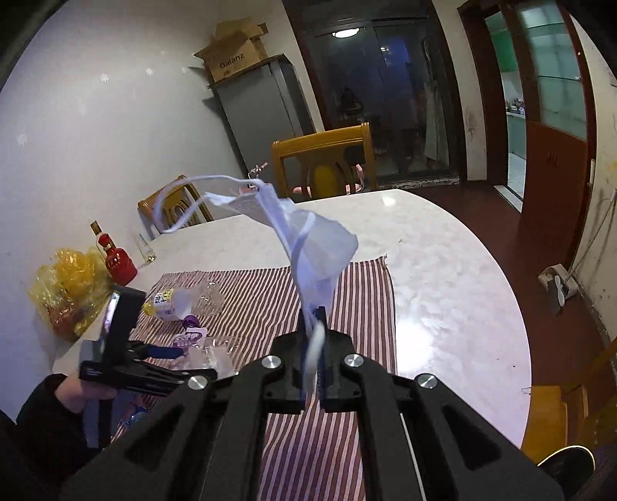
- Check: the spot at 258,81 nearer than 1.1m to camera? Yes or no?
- no
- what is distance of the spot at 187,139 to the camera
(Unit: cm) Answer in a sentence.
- From the lens, the spot at 187,139 is about 129.7cm away.
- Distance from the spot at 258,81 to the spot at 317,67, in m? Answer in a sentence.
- The distance from the spot at 317,67 to the spot at 258,81 is 0.906m.
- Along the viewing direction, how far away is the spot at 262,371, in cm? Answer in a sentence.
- The depth of the spot at 262,371 is 7.3cm.
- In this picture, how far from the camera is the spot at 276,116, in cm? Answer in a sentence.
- The range from the camera to the spot at 276,116 is 154.6cm.
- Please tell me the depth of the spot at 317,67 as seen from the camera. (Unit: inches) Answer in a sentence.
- The camera sees the spot at 317,67 at a depth of 73.0in.
